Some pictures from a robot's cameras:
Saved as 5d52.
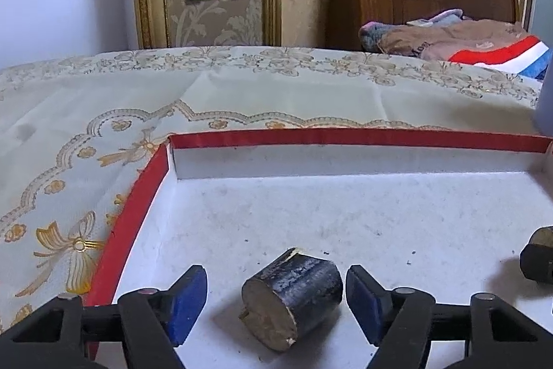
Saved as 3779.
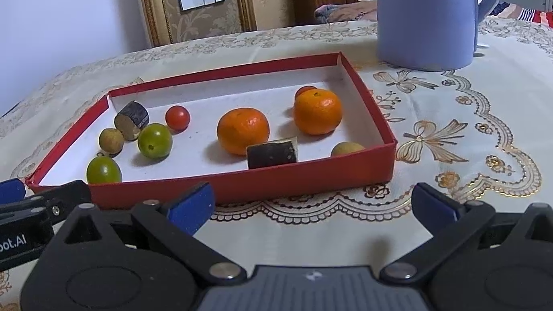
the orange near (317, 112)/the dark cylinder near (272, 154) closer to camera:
dark cylinder
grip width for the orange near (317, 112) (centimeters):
4
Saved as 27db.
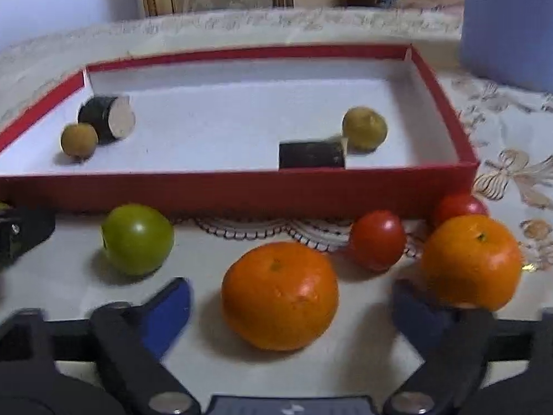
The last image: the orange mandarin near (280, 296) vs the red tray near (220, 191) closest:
orange mandarin
